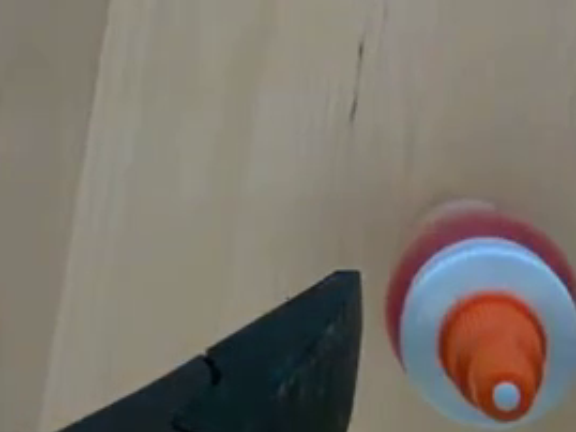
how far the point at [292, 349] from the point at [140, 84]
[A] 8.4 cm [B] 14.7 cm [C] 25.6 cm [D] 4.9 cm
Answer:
[B] 14.7 cm
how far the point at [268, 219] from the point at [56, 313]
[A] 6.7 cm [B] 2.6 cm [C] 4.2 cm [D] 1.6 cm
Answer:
[A] 6.7 cm
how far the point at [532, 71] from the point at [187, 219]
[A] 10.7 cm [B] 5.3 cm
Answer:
[A] 10.7 cm
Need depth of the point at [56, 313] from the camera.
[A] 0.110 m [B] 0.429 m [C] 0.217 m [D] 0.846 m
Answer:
[C] 0.217 m
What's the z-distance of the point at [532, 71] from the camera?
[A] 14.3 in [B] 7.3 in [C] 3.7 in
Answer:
[B] 7.3 in
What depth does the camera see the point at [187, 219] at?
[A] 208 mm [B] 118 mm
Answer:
[A] 208 mm
